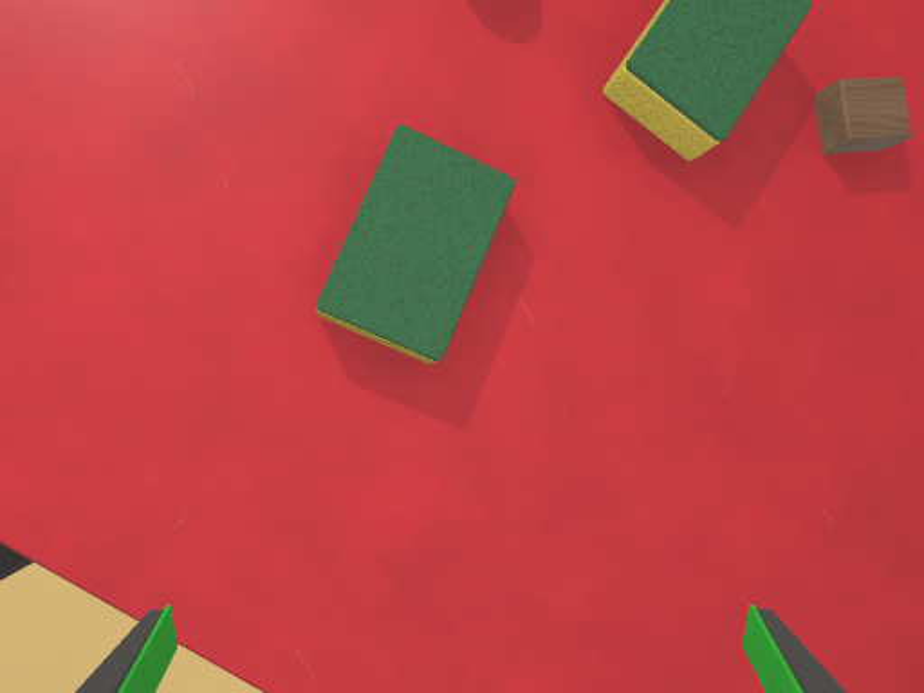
how much the gripper must go left-right, up-down and front-back for touching the block seen at x=861, y=114? Answer: right by 25.2 cm, then up by 7.8 cm, then forward by 35.9 cm
How far does the hand have to reach forward to get level with the sponge seen at x=415, y=246? Answer: roughly 26.3 cm
How far does the sponge seen at x=702, y=67 sit from the gripper fingertips? Answer: roughly 37.4 cm
How far must I translate sideways so my jaws align with the sponge seen at x=415, y=246? Answer: left by 2.3 cm
What forward distance along the gripper's axis separates the fingertips from the surface at x=40, y=9? Answer: roughly 31.0 cm
Left or right of the gripper: the surface at x=40, y=9? Answer: left
